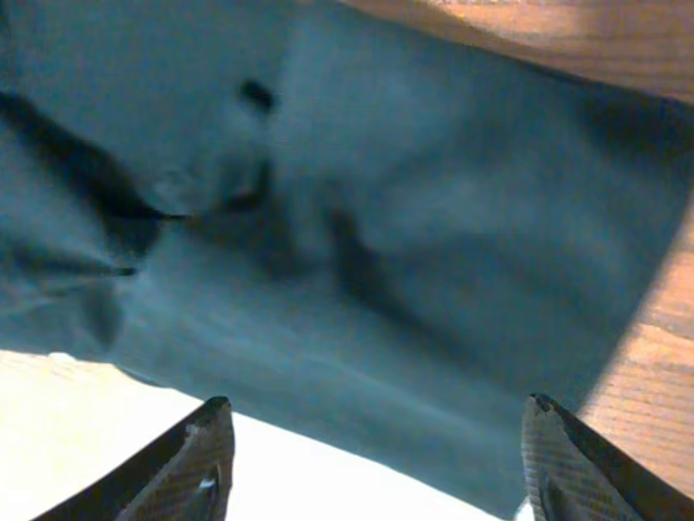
[request] What's the fingertip-to-target distance if the target is the black garment near (271,202)? Reply in plain English.
[reply] About 13.9 centimeters straight-line.
